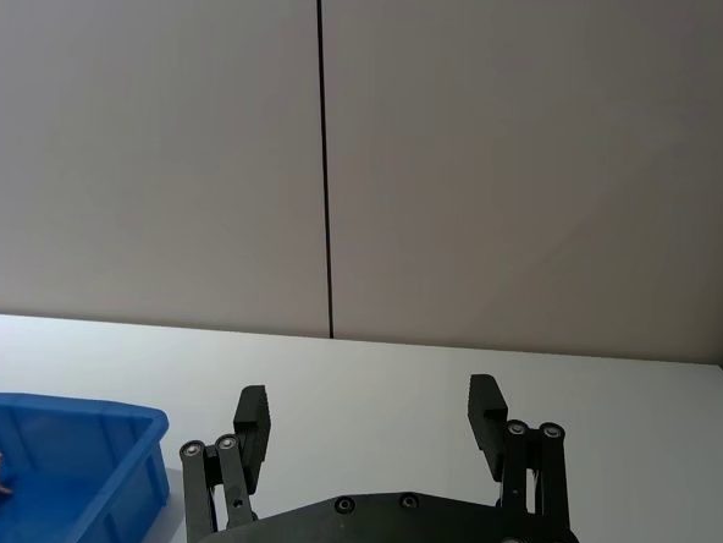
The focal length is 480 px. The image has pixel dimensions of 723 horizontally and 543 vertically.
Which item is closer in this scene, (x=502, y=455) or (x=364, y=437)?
(x=502, y=455)

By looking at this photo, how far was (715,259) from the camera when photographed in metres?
0.457

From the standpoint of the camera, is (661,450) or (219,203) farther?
(219,203)

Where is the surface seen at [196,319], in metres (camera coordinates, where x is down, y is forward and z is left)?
(0.059, 0.584, 0.202)

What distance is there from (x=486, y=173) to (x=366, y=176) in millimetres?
116

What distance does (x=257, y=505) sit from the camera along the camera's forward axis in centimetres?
35.4

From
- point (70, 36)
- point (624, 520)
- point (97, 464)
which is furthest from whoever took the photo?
point (70, 36)

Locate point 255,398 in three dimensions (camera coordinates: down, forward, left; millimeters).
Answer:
(41, 156, 34)

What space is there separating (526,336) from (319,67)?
350 millimetres

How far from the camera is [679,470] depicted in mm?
373

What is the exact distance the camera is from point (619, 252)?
470 millimetres

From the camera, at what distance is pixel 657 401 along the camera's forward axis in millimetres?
445

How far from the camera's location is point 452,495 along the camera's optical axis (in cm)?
35.8

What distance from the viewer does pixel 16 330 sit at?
56.9 centimetres

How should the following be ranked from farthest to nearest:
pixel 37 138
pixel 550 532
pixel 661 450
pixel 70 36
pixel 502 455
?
1. pixel 37 138
2. pixel 70 36
3. pixel 661 450
4. pixel 502 455
5. pixel 550 532

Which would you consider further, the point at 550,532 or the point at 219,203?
the point at 219,203

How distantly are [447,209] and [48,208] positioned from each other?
1.498 feet

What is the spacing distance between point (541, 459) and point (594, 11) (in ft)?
1.290

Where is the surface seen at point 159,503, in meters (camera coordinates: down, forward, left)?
(0.169, 0.345, 0.147)

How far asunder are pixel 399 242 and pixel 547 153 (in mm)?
165

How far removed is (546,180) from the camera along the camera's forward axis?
45.4 centimetres

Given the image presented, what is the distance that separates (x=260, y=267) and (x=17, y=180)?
0.298 metres

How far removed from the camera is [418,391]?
0.470m
